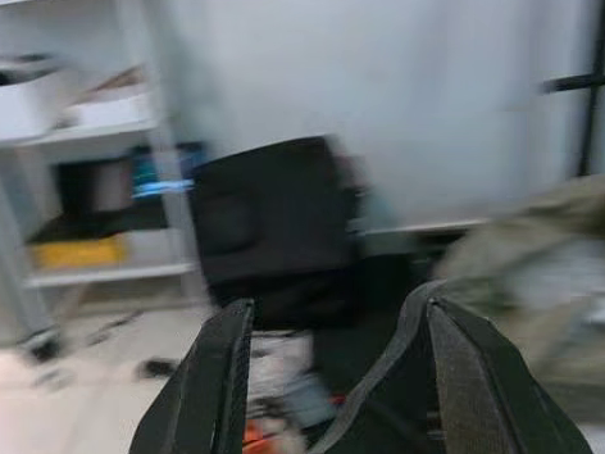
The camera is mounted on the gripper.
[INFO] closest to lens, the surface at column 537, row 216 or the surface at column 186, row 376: surface at column 186, row 376
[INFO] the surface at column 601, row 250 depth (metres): 0.910
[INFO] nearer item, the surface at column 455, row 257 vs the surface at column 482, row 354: surface at column 482, row 354
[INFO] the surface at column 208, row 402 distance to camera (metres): 0.073
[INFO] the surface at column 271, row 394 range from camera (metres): 1.187
